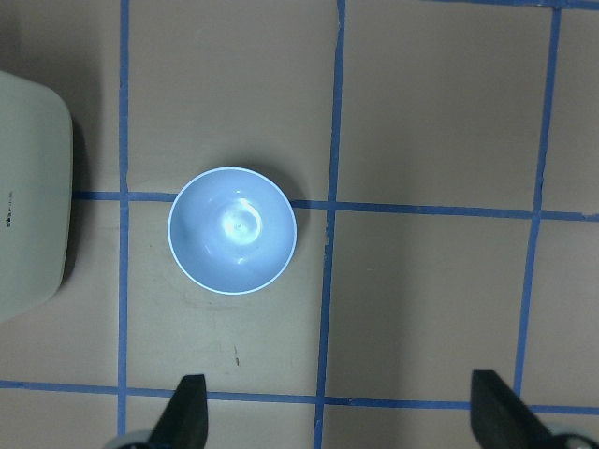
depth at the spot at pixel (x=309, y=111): 49.4cm
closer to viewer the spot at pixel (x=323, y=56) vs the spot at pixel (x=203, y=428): the spot at pixel (x=203, y=428)
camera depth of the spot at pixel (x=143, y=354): 52.2cm
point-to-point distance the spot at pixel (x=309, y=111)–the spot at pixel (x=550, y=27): 28.7cm
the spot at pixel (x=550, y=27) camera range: 48.6cm
